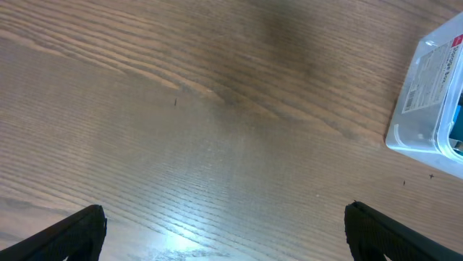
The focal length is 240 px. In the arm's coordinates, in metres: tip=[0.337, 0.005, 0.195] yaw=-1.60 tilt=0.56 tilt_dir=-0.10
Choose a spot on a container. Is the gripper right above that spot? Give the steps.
Container: pixel (425, 117)
Where the gripper would land: (224, 174)
Error right in the image ~ 0.209 m
Error up in the image ~ 0.066 m
Image right, in the arm's axes = (cos(yaw), sin(yaw)) = (cos(-1.60), sin(-1.60)) = (-0.029, -1.000)
Image up, in the arm's axes = (-sin(yaw), cos(yaw)) = (1.000, -0.029)
Move = error right * image right + error up * image up = 0.209 * (-0.029, -1.000) + 0.066 * (1.000, -0.029) = (0.060, -0.211) m
Target = tip + move = (0.337, 0.005) + (0.060, -0.211) = (0.397, -0.206) m
Distance to move = sqrt(0.060**2 + (-0.211)**2) = 0.219 m
Lined up (within 0.02 m)? 0.219 >= 0.02, so no
